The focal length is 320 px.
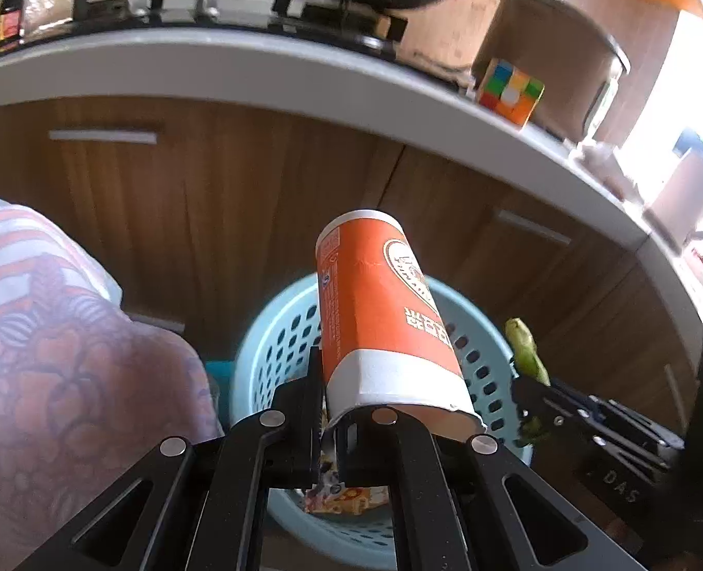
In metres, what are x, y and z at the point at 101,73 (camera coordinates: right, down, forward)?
(-0.211, -0.181, 0.160)

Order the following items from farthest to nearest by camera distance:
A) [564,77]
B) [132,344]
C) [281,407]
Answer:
1. [564,77]
2. [132,344]
3. [281,407]

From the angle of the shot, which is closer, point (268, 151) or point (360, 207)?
point (268, 151)

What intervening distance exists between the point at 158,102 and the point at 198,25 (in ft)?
0.334

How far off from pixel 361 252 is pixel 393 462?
88 mm

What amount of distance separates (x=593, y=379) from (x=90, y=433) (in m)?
0.696

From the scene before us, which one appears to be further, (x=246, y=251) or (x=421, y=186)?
(x=246, y=251)

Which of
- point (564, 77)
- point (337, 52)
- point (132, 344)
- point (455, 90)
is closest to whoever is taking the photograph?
point (132, 344)

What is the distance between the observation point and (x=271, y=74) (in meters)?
0.198

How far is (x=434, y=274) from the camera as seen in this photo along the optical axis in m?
0.411

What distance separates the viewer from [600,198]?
0.967 feet

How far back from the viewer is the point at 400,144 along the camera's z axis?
26.7 centimetres

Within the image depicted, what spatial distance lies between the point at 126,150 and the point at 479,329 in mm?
407

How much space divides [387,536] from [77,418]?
245 mm

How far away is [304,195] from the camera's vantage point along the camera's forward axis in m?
0.306

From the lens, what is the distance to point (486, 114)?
24.4 cm

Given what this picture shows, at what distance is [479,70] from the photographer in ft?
1.412

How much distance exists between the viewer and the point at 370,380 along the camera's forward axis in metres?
0.092

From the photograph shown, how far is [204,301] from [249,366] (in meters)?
0.261

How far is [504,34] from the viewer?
0.362 meters

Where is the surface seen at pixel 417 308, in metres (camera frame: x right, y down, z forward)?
(0.025, 0.009, 0.117)

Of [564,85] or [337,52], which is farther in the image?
[564,85]

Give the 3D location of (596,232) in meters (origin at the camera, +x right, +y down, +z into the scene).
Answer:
(0.352, -0.072, 0.350)
